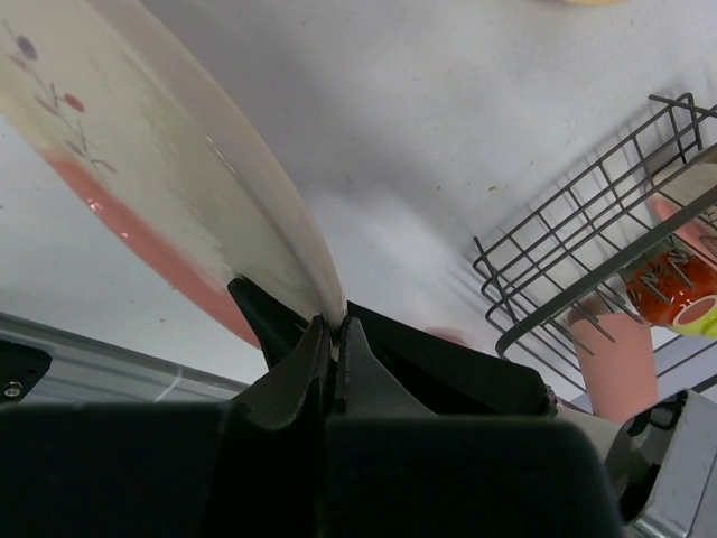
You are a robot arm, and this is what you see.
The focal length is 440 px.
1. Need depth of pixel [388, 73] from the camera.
approximately 10.8 inches
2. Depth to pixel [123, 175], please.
approximately 6.8 inches
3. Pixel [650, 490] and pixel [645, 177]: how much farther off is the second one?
approximately 11.8 inches
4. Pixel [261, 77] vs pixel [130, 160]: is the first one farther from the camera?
yes
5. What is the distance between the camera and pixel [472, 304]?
approximately 18.6 inches
